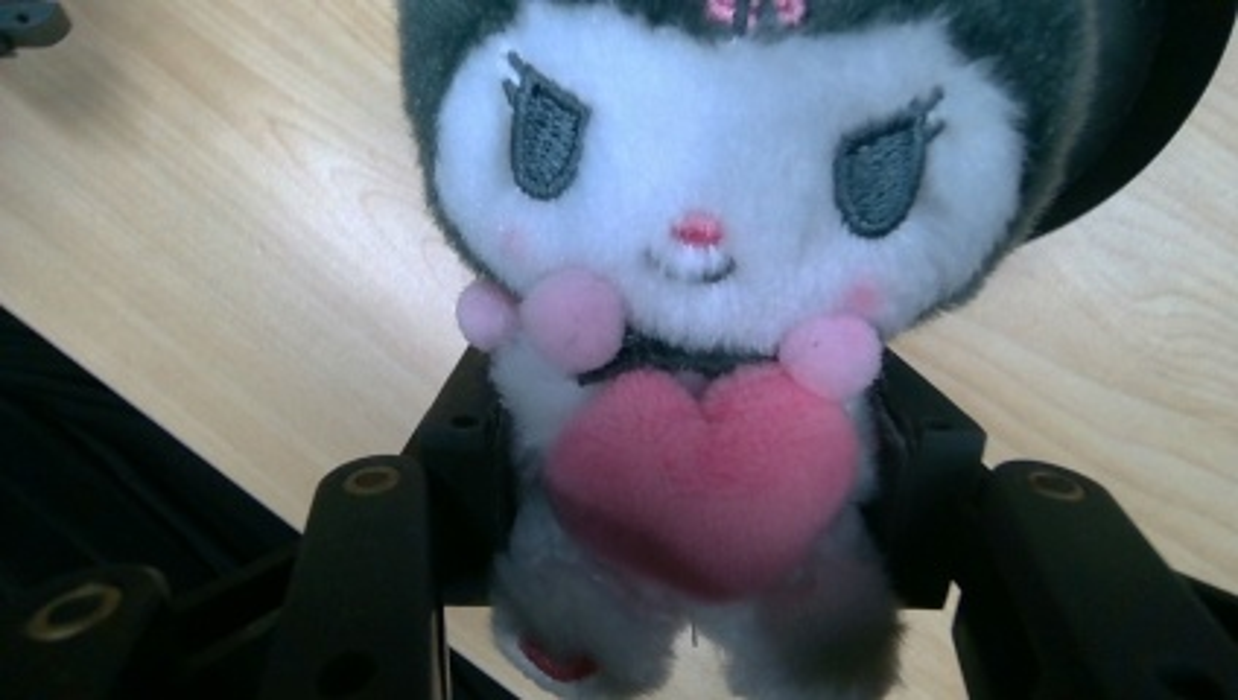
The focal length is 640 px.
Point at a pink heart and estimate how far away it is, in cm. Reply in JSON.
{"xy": [699, 488], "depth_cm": 6.6}
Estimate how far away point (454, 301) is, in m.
0.251
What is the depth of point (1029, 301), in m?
0.227
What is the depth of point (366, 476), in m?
0.069
